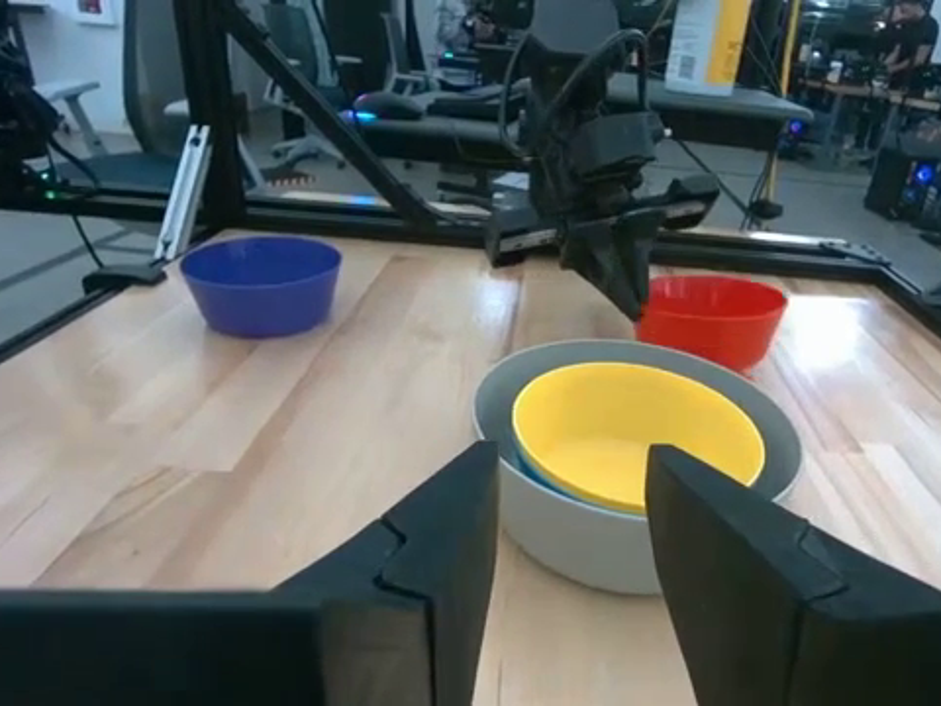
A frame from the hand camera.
(1) Would pulling the yellow bowl seen at <634, 436> to the left bring it closer to the centre of the photo?
Solution: Yes
(2) Sliding the yellow bowl seen at <634, 436> straight sideways out of the frame, which way is the shorter trip, right or left?
Solution: Right
